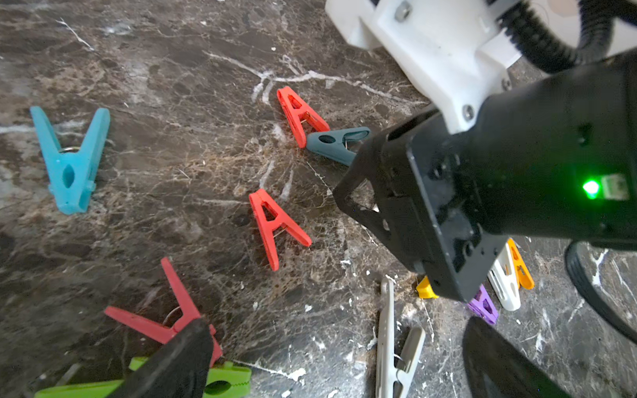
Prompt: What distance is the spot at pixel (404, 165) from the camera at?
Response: 3.7 inches

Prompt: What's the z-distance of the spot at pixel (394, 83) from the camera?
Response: 10.8 inches

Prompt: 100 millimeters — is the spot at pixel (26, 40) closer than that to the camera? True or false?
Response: False

